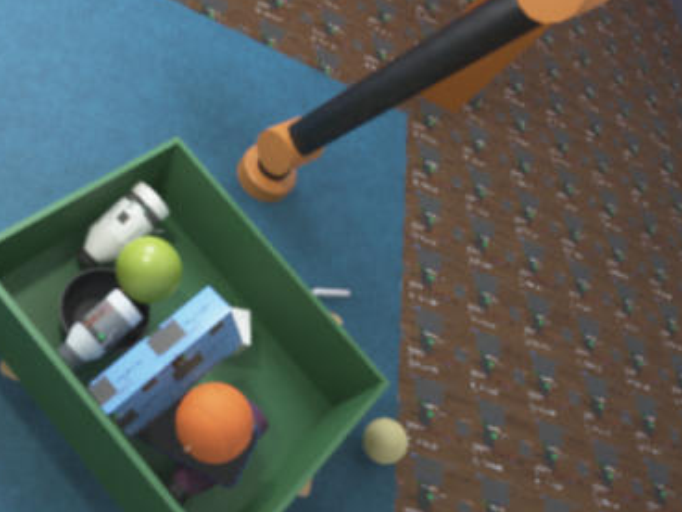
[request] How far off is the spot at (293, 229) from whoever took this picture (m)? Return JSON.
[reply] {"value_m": 1.04}
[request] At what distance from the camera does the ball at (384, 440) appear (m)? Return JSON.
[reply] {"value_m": 0.89}
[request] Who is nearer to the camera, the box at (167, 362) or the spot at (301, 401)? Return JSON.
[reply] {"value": "box at (167, 362)"}
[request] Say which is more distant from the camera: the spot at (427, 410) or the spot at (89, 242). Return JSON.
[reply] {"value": "spot at (427, 410)"}
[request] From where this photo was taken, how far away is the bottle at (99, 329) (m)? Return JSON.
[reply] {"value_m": 0.71}
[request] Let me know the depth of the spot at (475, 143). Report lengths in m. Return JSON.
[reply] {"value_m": 2.62}
